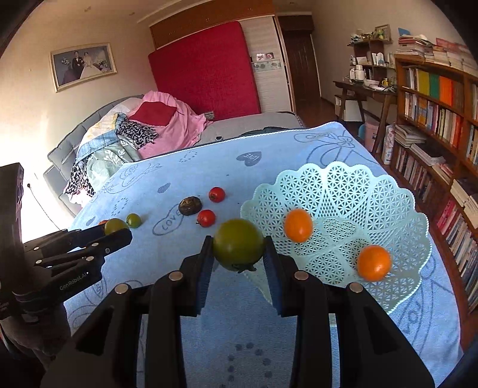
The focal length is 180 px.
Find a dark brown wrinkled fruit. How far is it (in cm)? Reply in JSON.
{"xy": [190, 205], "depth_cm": 30.6}
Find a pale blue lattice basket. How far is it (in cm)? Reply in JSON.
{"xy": [357, 209], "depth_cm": 21.2}
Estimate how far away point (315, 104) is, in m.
3.754
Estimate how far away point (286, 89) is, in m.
2.827
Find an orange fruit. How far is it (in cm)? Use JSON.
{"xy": [298, 223], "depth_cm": 20.3}
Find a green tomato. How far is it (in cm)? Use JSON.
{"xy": [133, 220], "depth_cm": 30.8}
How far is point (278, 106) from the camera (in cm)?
299.3
